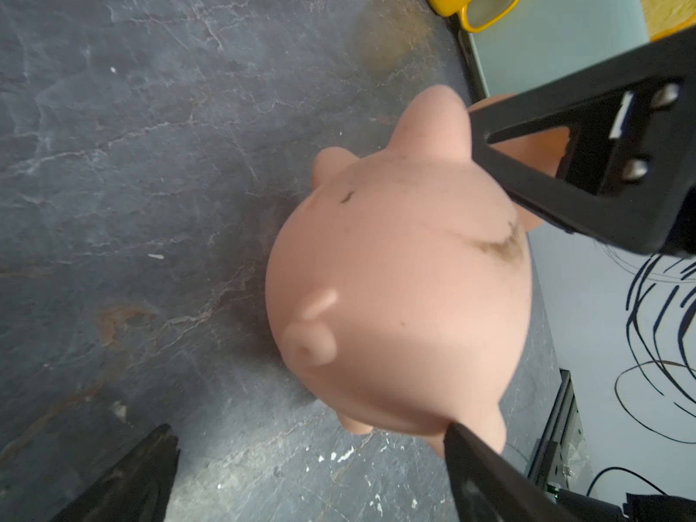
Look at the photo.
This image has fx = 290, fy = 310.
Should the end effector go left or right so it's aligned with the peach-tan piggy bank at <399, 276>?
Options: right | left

right

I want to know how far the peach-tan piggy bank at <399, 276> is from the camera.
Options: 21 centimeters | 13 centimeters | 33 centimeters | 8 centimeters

8 centimeters

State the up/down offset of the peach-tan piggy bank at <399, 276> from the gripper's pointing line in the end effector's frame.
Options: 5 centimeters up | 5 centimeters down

5 centimeters up

